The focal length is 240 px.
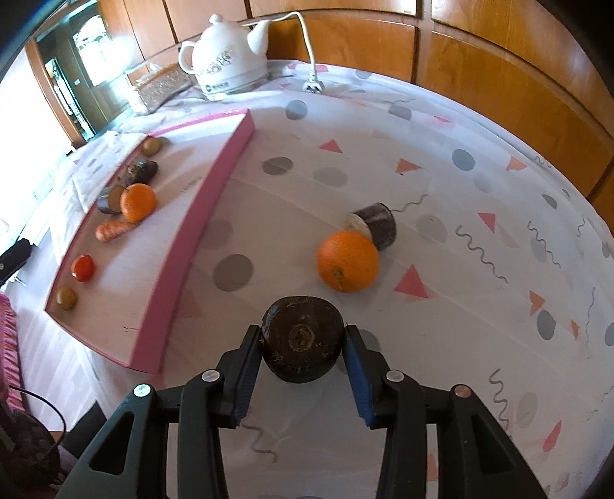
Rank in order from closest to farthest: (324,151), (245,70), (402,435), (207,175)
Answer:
(402,435) → (207,175) → (324,151) → (245,70)

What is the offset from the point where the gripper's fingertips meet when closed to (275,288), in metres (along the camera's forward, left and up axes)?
(0.034, 0.019, 0.023)

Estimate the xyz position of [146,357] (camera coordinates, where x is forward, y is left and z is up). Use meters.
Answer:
(0.122, 0.102, -0.059)

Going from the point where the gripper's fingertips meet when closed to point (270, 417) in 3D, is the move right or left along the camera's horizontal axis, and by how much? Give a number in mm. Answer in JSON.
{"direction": "left", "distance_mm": 20}

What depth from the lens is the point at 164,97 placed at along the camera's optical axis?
442 millimetres

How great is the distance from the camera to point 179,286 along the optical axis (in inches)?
6.34

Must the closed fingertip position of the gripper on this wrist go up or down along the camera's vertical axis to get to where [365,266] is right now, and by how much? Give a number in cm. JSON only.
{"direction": "up", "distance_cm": 3.7}

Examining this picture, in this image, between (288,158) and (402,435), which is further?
(288,158)

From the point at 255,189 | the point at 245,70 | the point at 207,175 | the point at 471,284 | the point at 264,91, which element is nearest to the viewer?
the point at 471,284

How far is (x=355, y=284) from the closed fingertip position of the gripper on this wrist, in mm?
41

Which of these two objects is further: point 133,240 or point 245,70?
point 245,70

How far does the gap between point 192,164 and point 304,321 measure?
24.0 cm

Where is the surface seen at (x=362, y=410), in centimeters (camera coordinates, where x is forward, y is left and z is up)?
(7.0, -2.1, -5.0)

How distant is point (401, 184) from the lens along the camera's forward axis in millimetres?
204

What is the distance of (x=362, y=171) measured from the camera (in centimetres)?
21.4

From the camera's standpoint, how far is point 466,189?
0.198 metres

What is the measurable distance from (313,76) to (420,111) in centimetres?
17.0

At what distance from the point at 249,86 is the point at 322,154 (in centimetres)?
29.8

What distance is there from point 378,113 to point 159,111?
0.519 meters

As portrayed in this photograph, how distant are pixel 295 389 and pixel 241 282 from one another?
0.272ft

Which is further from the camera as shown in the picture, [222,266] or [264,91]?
[264,91]

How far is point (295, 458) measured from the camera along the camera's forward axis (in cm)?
10.8

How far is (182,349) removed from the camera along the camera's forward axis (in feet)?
0.475

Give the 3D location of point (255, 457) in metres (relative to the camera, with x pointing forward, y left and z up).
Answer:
(0.109, 0.029, -0.117)

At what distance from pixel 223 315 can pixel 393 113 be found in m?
0.294

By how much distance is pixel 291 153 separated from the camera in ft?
0.758

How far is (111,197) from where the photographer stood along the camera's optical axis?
201 mm
